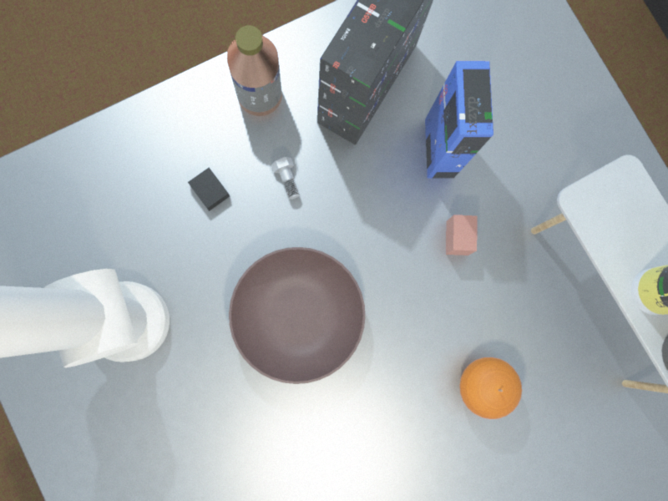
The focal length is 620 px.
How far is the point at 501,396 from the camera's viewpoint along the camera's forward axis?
0.747 meters

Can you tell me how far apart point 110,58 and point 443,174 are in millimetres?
1078

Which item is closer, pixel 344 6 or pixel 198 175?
pixel 198 175

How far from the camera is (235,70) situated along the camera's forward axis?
0.739 m

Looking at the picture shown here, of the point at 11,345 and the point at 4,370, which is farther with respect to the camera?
the point at 4,370

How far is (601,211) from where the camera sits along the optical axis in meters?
0.722

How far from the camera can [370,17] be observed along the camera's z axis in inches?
26.41

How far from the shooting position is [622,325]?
837 millimetres

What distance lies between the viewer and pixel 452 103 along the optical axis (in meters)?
0.701

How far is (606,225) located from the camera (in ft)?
2.362

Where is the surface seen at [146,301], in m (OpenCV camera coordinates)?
(-0.235, 0.064, 0.779)

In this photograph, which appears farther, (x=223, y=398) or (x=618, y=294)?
(x=223, y=398)

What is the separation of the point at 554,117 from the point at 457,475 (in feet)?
1.663

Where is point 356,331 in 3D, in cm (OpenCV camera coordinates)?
(2.9, 10.3, 78.2)

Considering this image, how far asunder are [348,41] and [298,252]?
0.875 feet

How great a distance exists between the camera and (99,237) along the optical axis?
82.2 cm

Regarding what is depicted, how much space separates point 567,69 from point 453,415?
0.511 metres
